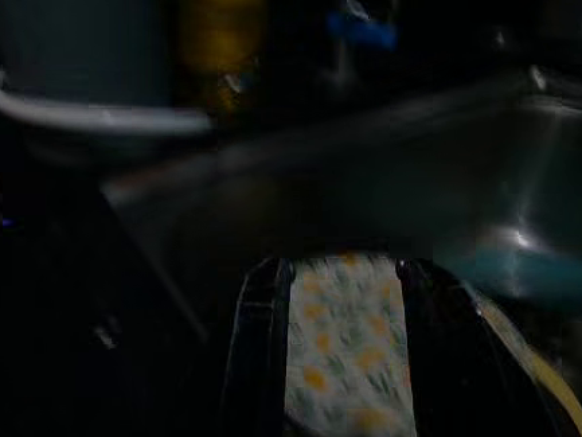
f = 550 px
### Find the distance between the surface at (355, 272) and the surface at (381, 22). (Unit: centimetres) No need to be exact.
22 cm

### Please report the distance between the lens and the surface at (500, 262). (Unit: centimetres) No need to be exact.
63 cm

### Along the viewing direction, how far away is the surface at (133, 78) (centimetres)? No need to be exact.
38 cm

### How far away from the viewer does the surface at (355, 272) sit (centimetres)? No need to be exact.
44 cm

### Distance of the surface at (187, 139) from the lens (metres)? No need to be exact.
0.44 m

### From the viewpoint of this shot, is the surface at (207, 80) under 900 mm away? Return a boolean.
true

